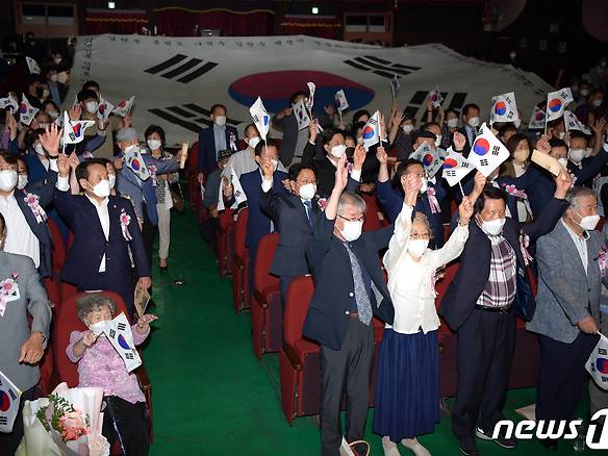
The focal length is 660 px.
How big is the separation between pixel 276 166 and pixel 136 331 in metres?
2.51

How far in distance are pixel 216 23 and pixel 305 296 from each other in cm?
2397

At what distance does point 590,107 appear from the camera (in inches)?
427

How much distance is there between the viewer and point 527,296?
4401mm

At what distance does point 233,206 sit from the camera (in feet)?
22.7

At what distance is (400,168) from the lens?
16.7 ft

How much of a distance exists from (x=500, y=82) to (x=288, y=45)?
4539mm

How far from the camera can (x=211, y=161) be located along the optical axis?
8.22m

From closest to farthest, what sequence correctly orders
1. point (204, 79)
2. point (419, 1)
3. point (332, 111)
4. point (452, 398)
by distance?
point (452, 398) < point (332, 111) < point (204, 79) < point (419, 1)

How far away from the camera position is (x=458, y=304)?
13.7 ft

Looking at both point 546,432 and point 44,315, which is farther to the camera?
point 546,432

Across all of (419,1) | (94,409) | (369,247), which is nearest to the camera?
(94,409)

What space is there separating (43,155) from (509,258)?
4.57 metres

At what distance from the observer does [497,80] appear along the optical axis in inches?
501

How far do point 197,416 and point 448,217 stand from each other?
386cm

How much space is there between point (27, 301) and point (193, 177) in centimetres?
612

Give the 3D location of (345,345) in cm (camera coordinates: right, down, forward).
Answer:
(25, 71, 403)

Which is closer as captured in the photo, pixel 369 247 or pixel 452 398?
pixel 369 247

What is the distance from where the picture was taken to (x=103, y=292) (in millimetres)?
4120

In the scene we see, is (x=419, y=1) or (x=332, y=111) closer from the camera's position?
(x=332, y=111)

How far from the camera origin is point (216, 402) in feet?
16.4

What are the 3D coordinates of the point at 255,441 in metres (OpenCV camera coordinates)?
(-0.33, 1.47, 4.54)

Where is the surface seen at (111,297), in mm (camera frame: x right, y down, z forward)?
(-1195, 431, 4109)
